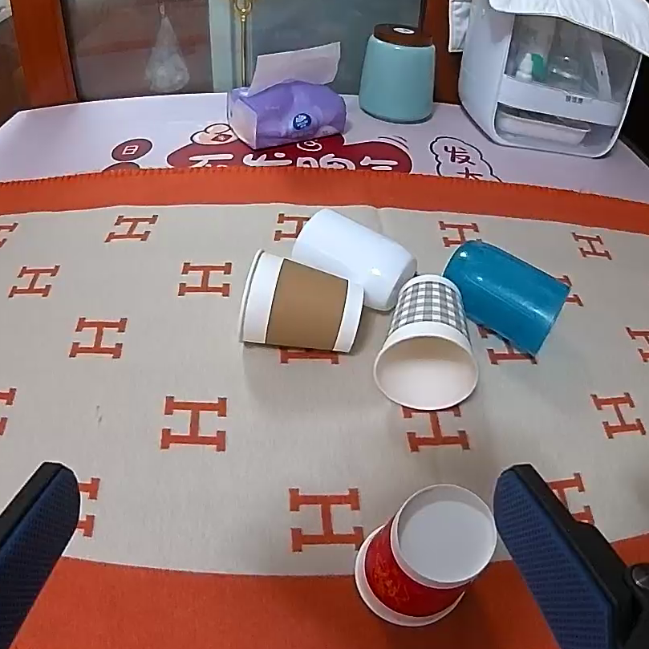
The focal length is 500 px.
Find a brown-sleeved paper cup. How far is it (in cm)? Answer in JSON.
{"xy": [294, 304], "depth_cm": 35.4}
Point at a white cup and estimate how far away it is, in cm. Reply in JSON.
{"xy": [338, 246], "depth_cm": 40.0}
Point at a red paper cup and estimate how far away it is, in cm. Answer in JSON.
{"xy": [414, 569], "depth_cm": 20.8}
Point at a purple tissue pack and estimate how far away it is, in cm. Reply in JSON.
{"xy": [285, 112], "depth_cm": 59.3}
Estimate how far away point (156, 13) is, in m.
0.683
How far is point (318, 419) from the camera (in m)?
0.351
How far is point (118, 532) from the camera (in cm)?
29.0
